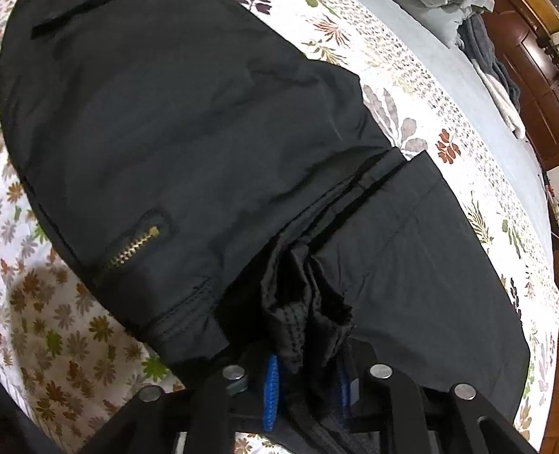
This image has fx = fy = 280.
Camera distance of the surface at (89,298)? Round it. The depth is 0.11 metres.
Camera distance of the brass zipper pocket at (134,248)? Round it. The depth is 0.10 metres.
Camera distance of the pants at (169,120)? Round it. The depth is 0.13 metres.
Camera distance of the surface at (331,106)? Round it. The depth is 0.20 metres.
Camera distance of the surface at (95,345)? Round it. The depth is 0.11 metres.
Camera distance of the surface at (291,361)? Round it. The depth is 0.09 metres.
